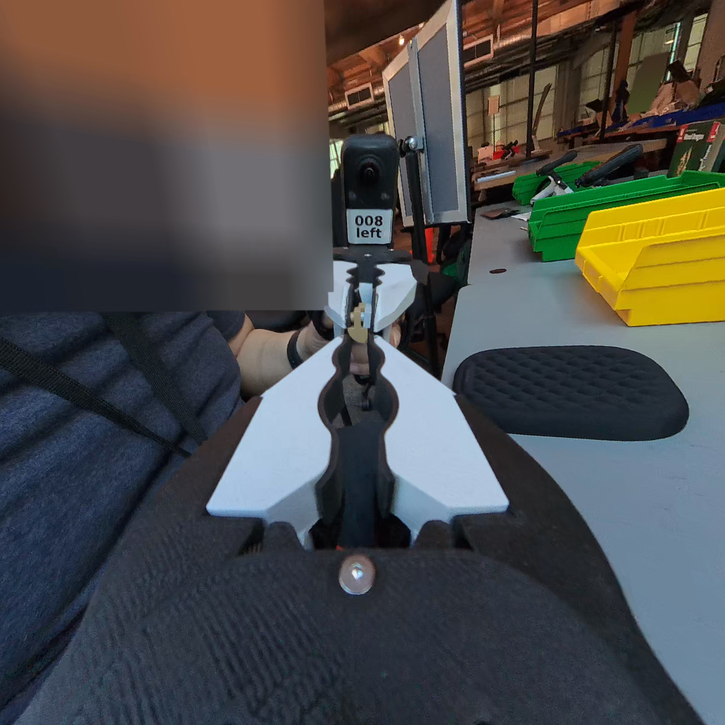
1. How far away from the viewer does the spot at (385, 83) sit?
0.645 meters
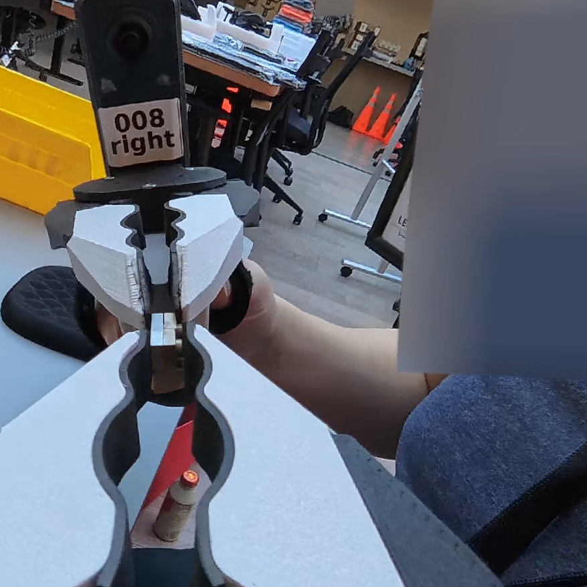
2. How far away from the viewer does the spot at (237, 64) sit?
1.781 meters
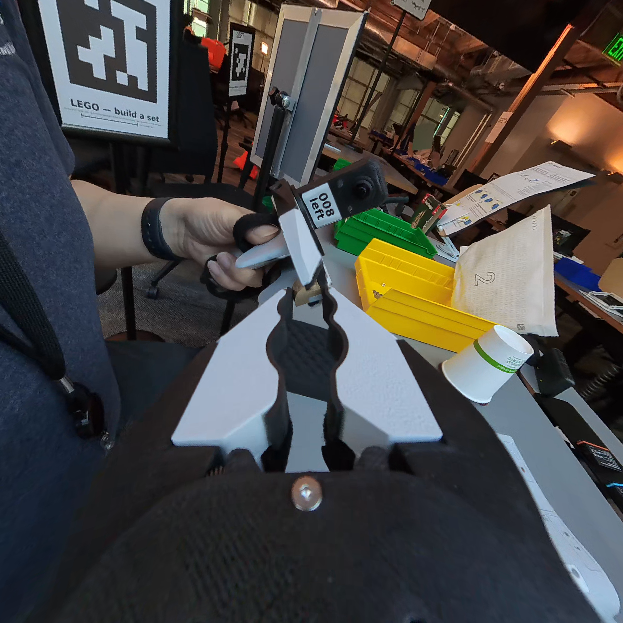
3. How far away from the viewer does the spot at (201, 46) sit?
1.209 meters
